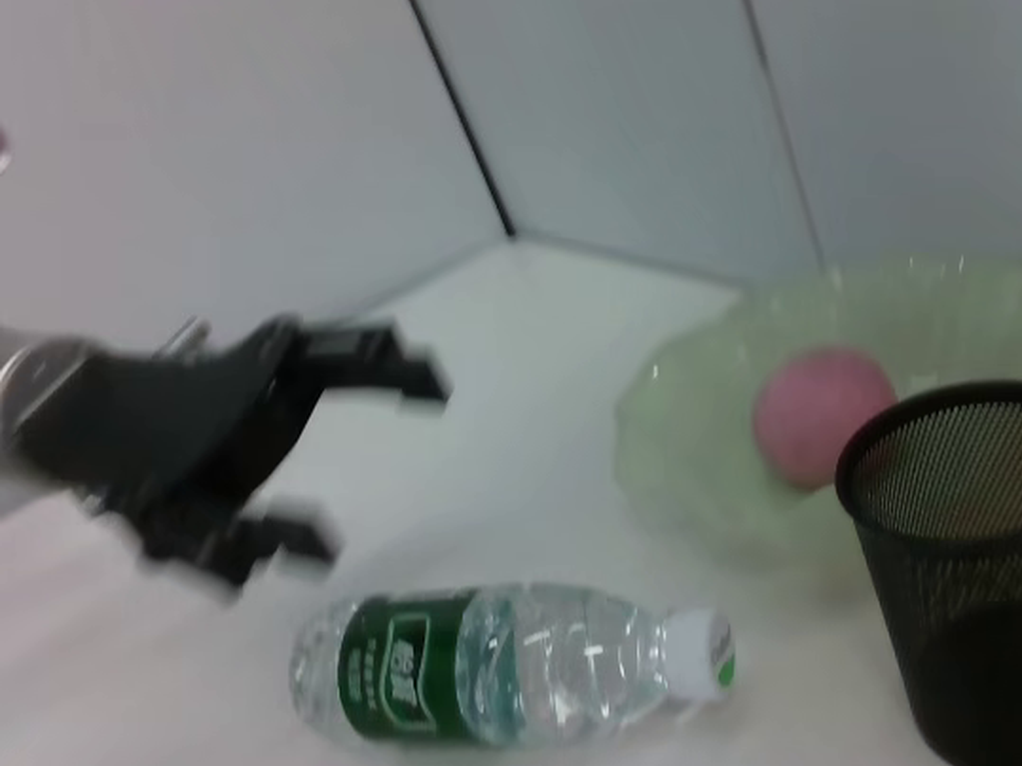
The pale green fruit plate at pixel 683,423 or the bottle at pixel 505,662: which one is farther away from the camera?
the pale green fruit plate
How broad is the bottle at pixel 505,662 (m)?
0.060 m
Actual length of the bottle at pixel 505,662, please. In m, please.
0.183 m
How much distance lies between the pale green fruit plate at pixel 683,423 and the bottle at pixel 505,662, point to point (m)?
0.178 m
